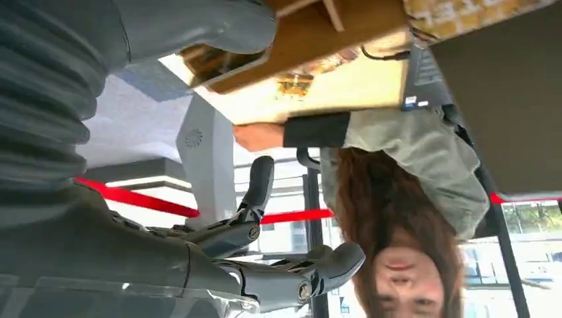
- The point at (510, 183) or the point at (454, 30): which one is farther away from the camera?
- the point at (510, 183)
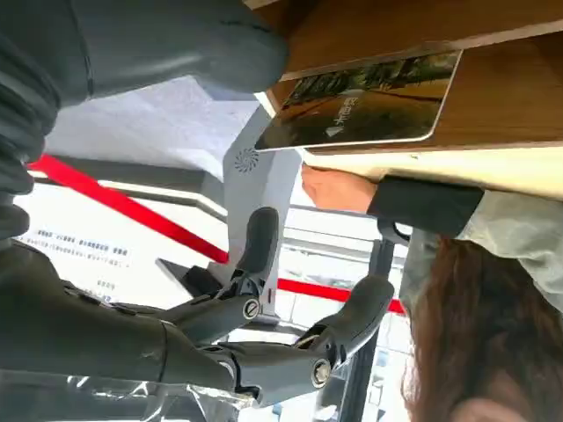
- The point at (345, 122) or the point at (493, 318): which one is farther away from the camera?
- the point at (493, 318)
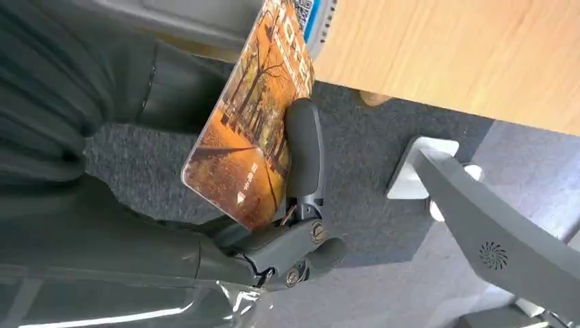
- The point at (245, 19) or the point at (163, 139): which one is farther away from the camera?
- the point at (163, 139)
